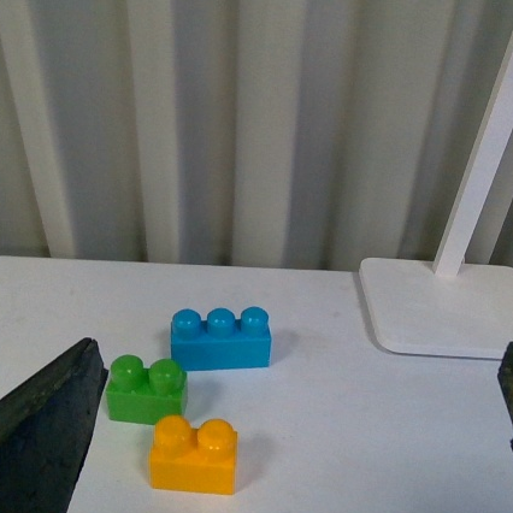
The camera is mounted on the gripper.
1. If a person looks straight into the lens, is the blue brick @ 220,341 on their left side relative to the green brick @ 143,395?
Yes
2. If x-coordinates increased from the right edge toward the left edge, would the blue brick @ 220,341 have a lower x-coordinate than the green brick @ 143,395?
Yes
